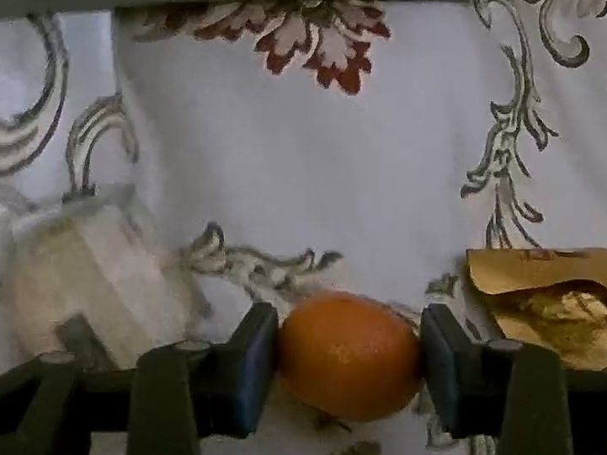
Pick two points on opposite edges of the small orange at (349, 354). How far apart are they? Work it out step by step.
Real size ~ 3.0 cm
Endpoints: (349, 294), (349, 420)
Size in the image = 420 - 294 = 126 px
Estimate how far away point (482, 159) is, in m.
0.24
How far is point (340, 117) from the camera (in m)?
0.22
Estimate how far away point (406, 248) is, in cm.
21.1
